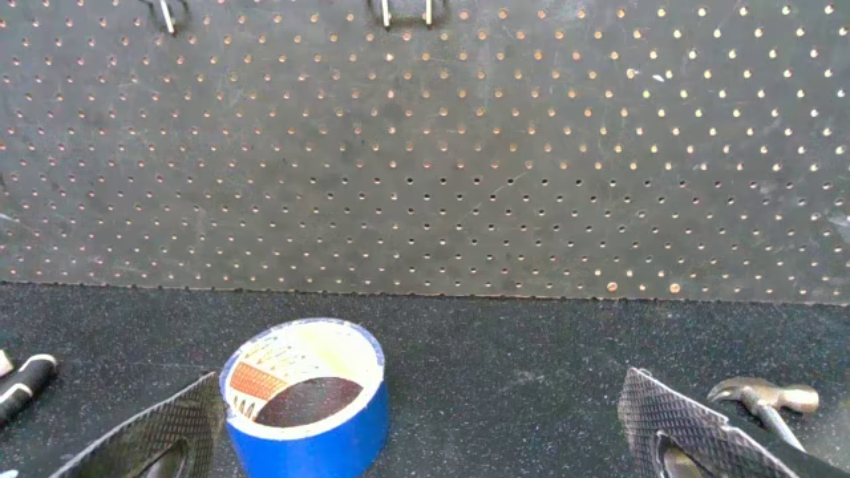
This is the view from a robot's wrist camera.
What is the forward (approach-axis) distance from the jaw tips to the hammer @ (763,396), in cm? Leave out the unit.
12.0

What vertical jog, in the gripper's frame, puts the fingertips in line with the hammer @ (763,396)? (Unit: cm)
down by 13.5

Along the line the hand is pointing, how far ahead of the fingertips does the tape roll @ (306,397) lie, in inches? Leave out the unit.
5.1

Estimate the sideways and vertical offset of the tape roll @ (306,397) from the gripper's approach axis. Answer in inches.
left by 3.1, then down by 6.0

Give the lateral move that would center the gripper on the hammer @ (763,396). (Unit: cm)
right by 20.7

